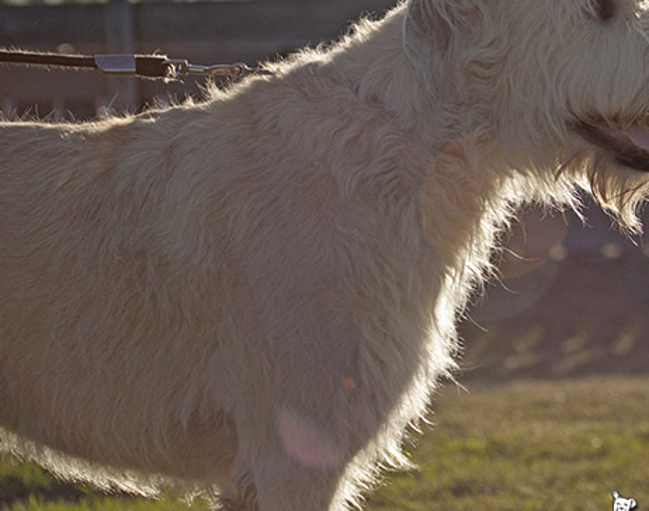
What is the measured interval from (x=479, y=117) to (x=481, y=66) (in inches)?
5.7

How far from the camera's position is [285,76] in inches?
109

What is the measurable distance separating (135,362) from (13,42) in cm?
444

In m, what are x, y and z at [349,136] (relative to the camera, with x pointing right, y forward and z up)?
(0.07, 2.58, 0.34)

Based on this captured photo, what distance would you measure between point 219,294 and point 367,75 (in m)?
0.76

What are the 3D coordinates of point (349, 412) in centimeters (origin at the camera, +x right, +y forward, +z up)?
(7, 252, -43)

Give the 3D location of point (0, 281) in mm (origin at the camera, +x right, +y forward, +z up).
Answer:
(-938, 2699, -74)

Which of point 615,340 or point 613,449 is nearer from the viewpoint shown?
point 613,449

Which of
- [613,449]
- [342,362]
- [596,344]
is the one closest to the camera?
[342,362]

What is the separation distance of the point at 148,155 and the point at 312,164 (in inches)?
20.9

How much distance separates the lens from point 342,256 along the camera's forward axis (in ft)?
8.24

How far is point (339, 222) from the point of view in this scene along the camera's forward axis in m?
2.53

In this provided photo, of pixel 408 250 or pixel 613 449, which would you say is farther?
pixel 613 449

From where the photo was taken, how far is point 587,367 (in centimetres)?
825

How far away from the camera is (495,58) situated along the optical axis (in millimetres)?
2576

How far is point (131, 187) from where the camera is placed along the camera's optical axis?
273 cm

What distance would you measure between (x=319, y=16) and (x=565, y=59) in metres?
5.06

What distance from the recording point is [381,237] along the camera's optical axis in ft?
8.32

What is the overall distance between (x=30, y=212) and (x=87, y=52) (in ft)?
12.4

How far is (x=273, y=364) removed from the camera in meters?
2.54

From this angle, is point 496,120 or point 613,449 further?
point 613,449

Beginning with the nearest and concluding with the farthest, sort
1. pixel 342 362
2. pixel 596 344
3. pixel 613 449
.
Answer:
pixel 342 362, pixel 613 449, pixel 596 344

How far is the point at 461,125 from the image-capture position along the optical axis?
8.47 ft
